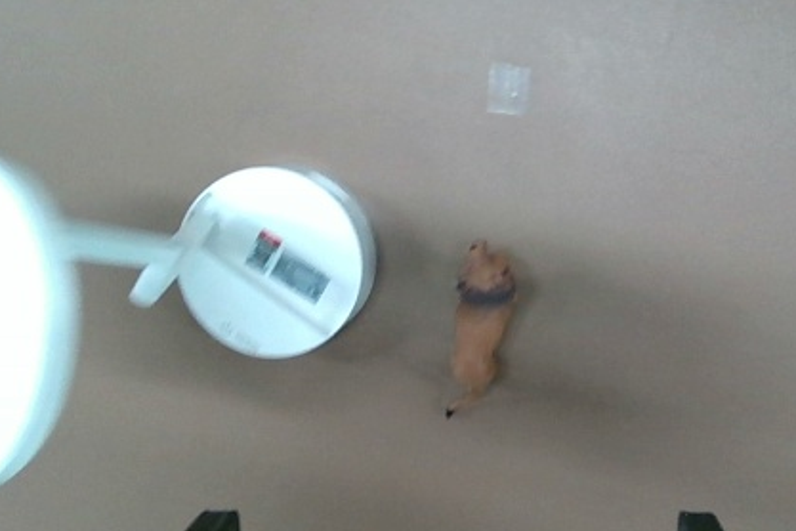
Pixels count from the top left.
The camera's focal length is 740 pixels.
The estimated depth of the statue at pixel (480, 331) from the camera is 0.425 meters.
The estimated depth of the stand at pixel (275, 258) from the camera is 0.460 meters.
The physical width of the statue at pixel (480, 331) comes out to 0.030 meters.
